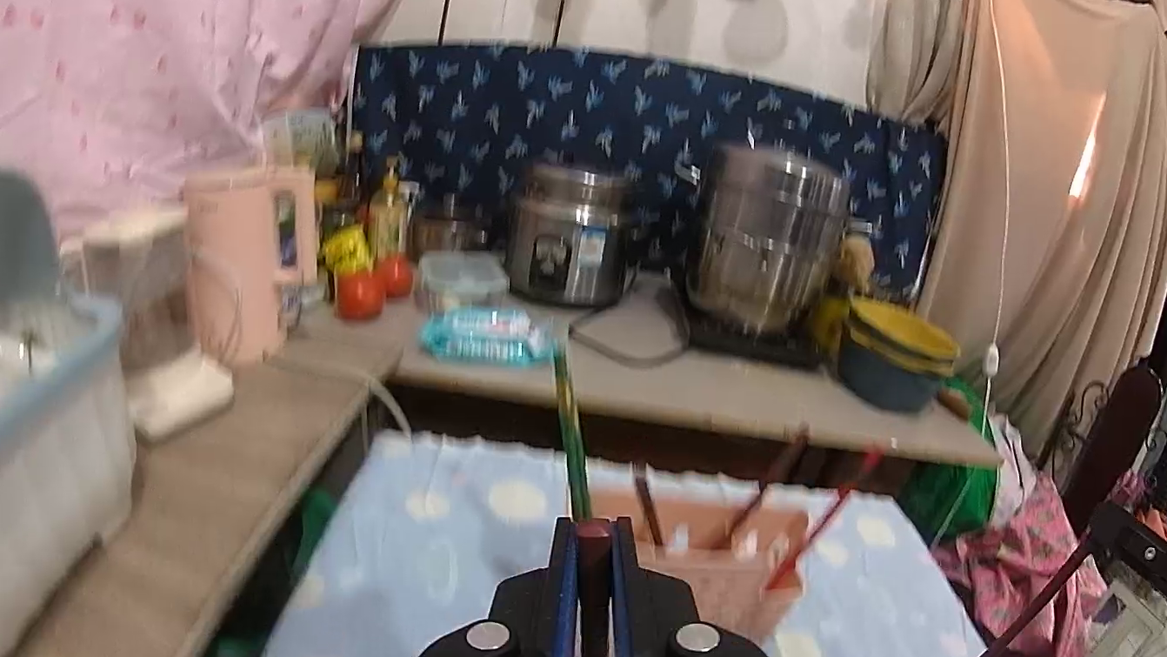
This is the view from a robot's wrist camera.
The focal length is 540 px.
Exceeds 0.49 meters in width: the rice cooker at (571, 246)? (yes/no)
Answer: No
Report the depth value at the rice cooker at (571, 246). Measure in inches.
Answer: 36.9 inches
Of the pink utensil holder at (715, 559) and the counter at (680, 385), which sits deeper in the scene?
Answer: The counter
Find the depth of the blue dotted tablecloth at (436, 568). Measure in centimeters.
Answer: 44.4 centimeters
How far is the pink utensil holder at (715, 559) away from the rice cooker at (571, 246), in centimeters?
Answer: 72.6 centimeters
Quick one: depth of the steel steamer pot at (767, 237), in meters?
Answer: 0.851 meters
